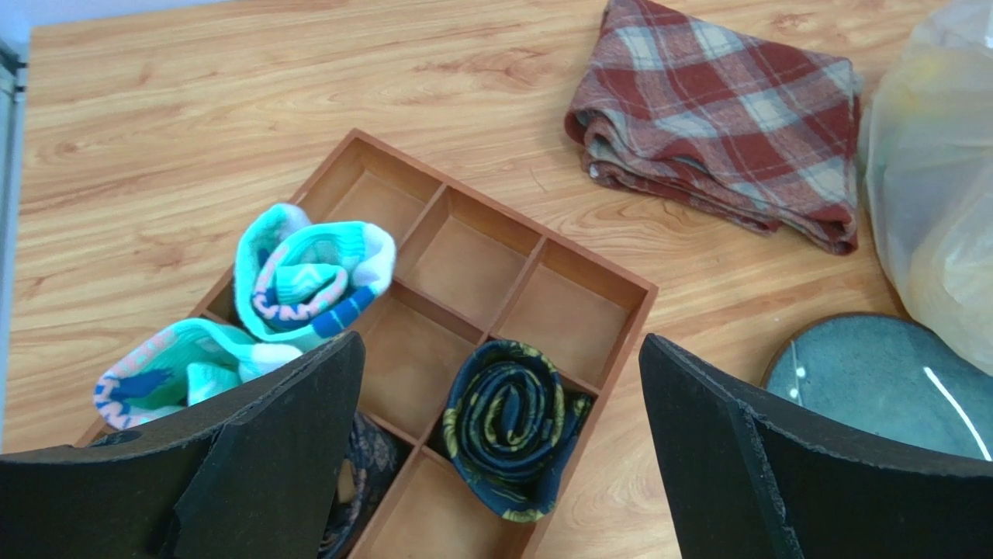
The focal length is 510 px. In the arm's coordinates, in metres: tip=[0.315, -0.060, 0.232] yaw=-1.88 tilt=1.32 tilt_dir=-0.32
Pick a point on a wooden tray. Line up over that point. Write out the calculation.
Wooden tray: at (630, 305)
Going straight down, the gripper lands at: (489, 435)
Gap right in the picture ≈ 0.104 m
Gap up in the picture ≈ 0.101 m
Picture right, in the arm's axes = (cos(yaw), sin(yaw)) = (cos(-1.88), sin(-1.88)) = (-0.304, -0.953)
Picture up, in the arm's axes = (-sin(yaw), cos(yaw)) = (0.953, -0.304)
Move = gap right × picture right + gap up × picture up = 0.104 × (-0.304, -0.953) + 0.101 × (0.953, -0.304) = (0.065, -0.130) m
Goal = tip + move = (0.315, -0.060) + (0.065, -0.130) = (0.380, -0.190) m
Distance to move = √(0.065² + (-0.130)²) = 0.145 m
Already lined up (within 0.02 m)? 0.145 ≥ 0.02, so no
